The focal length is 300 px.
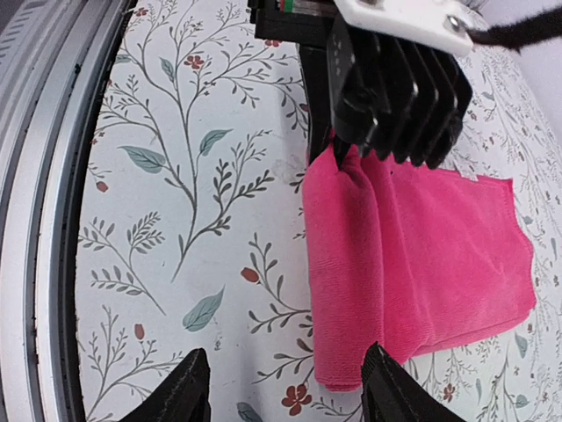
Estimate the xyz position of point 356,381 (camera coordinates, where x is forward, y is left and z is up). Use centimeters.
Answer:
(12.9, -3.7, -8.6)

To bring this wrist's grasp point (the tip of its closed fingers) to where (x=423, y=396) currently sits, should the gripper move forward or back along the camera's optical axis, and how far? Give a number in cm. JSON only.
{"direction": "back", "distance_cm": 3.5}

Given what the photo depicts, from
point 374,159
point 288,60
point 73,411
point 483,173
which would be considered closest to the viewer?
point 73,411

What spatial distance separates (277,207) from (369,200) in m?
0.056

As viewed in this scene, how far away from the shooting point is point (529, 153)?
1.070ft

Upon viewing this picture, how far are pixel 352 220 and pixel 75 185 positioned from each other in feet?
0.551

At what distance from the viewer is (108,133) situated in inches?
6.72

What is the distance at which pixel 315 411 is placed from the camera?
0.481 feet

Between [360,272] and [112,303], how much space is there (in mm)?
133

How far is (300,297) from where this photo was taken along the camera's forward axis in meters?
0.170

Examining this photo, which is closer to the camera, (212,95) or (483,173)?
(212,95)

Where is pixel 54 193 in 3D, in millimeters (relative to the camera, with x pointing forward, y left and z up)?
(147, 140, 9)

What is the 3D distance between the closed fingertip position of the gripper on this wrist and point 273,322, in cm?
6.8

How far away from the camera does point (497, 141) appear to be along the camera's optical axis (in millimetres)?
300

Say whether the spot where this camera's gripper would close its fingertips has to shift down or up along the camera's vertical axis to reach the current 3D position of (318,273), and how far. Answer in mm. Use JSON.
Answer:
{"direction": "up", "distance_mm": 19}

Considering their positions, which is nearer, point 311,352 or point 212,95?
point 311,352

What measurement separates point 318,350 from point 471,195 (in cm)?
19.1

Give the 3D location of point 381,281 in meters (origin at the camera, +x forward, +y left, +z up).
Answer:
(0.147, -0.051, -0.038)

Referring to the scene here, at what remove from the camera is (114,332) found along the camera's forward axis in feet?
0.438

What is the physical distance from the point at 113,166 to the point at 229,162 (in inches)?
2.95

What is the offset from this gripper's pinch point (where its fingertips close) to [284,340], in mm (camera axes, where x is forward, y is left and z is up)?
(65, 1, -22)

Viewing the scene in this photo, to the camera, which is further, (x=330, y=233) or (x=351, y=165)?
(x=351, y=165)

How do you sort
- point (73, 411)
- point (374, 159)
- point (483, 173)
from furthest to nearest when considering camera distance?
1. point (483, 173)
2. point (374, 159)
3. point (73, 411)

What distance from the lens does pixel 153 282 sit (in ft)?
0.490

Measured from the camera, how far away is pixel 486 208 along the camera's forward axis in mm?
227

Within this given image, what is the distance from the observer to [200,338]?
0.480ft

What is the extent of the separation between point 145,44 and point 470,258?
0.311m
